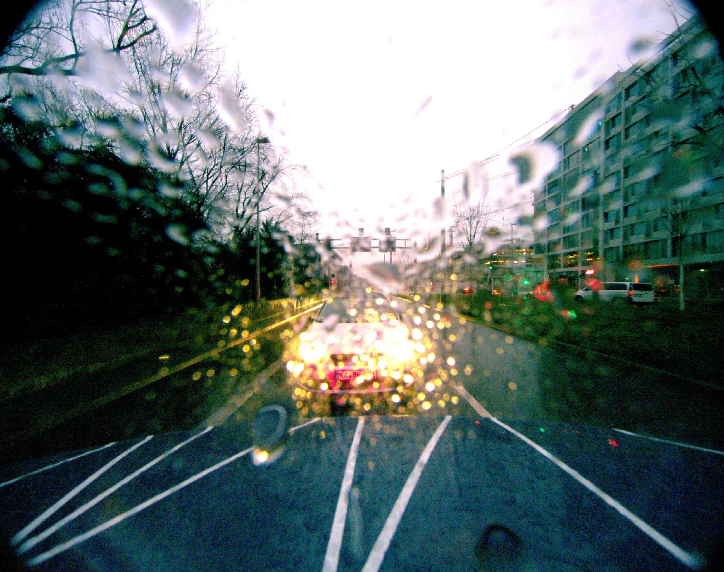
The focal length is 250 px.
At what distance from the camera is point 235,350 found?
719 cm

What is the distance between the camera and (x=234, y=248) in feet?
64.1

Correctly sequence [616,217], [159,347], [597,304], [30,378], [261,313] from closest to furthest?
[30,378] → [159,347] → [261,313] → [597,304] → [616,217]

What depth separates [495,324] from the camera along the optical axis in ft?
30.4

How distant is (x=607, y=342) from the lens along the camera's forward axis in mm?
6405

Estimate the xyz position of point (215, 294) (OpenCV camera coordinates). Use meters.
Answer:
(-8.28, 0.32, 14.22)

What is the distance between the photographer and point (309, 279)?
109ft

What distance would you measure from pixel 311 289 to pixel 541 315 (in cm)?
2674

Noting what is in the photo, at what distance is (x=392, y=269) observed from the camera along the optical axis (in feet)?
163

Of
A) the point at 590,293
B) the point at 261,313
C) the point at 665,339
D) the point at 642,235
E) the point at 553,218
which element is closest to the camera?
the point at 665,339

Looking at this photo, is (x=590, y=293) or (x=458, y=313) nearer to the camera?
(x=458, y=313)

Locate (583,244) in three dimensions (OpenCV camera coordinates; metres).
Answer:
(40.03, -8.06, 46.28)

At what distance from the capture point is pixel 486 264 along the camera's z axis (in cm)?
3434

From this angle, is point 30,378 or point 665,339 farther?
point 665,339

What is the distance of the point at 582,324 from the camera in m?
9.26

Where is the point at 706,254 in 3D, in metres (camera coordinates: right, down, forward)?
(37.65, -3.71, 27.88)

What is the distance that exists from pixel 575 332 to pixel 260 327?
11.0 m

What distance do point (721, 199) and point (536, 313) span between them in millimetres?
33926

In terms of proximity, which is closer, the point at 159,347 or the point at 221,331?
the point at 159,347

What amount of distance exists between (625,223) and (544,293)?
2256 cm

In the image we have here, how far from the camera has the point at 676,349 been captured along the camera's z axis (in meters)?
5.82

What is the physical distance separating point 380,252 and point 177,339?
24.3 metres

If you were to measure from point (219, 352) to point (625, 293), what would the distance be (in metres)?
25.7
